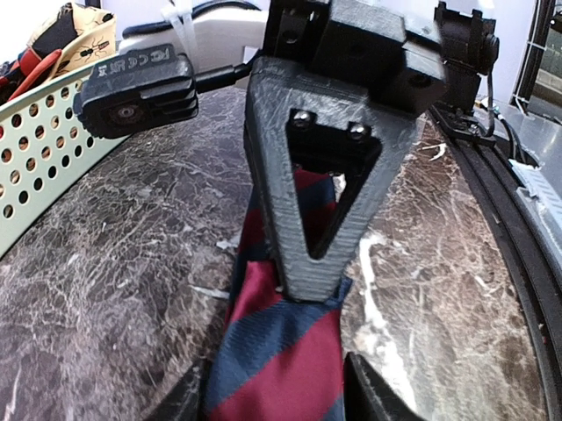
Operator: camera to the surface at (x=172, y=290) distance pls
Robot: 5.3 inches.
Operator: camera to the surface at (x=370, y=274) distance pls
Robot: 5.8 inches.
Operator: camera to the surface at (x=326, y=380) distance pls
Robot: 3.2 inches.
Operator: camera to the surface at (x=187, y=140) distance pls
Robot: 10.0 inches.
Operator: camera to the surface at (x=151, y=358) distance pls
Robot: 4.2 inches.
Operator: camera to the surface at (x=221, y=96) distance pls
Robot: 13.8 inches.
